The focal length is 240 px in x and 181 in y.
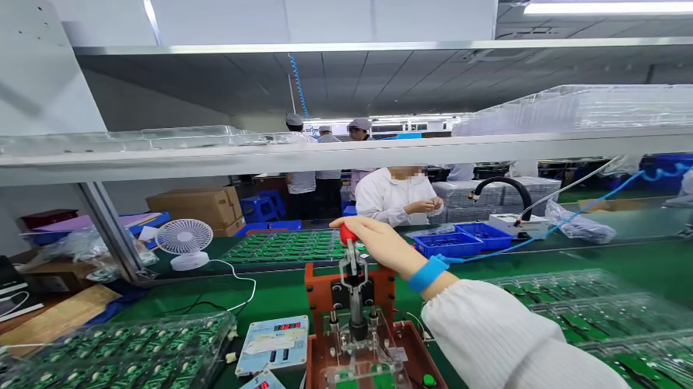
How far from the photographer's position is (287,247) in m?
0.990

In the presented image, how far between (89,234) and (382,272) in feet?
3.259

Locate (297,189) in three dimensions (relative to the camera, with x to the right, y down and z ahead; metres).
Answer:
(-0.675, -0.088, 3.454)

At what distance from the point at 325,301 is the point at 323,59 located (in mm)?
4167

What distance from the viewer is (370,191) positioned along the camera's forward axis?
117.0 cm

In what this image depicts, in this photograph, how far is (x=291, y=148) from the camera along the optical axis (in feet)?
1.203

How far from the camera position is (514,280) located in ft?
1.803

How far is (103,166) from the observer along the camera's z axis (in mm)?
400

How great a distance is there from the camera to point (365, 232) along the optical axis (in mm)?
300

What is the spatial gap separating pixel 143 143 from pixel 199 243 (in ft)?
2.239

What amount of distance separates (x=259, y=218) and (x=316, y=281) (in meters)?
2.979

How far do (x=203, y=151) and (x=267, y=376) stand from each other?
49.0 centimetres

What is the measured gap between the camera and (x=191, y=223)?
0.902 m

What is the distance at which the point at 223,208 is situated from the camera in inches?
90.60

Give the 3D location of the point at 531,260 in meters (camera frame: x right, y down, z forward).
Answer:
(0.795, 0.378, 0.985)

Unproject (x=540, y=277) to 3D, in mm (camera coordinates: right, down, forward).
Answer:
(471, 268, 551)

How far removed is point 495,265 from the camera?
1.050m
